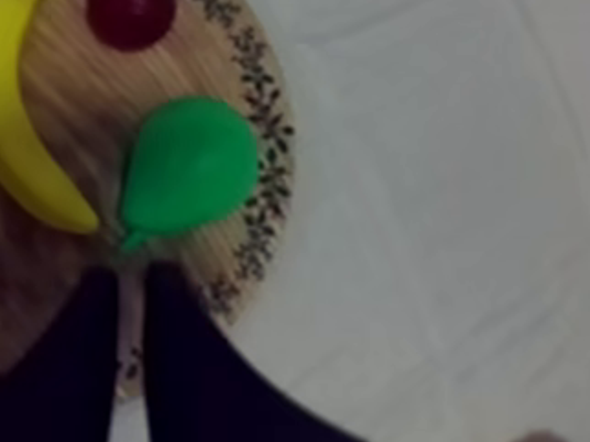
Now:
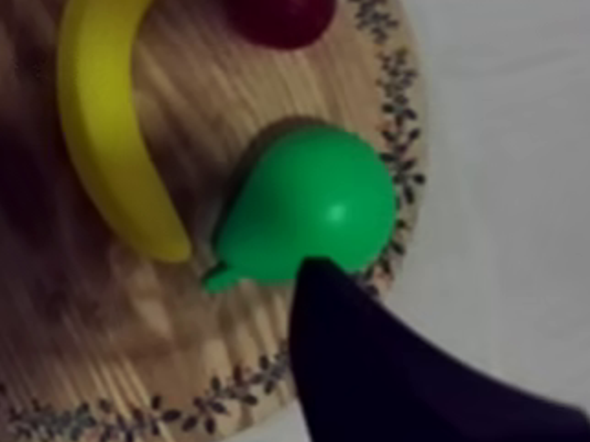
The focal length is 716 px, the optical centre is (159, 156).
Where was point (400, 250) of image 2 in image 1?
[285, 193]
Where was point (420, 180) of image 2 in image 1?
[289, 131]
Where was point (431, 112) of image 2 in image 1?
[288, 74]
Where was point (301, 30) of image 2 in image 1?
[152, 28]
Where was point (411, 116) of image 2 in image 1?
[268, 80]
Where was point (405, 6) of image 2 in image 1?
out of view
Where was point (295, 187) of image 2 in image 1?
[165, 147]
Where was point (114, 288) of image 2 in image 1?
[45, 268]
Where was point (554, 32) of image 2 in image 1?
out of view
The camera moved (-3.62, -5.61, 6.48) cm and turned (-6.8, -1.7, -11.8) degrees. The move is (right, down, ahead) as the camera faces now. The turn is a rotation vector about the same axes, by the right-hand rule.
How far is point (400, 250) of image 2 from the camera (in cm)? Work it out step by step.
Same point in image 1: (285, 193)
Lens distortion: too large to triangulate
Depth by eye ≈ 33.4 cm
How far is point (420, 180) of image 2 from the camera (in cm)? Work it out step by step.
Same point in image 1: (289, 131)
Lens distortion: too large to triangulate
Depth by eye ≈ 33.5 cm
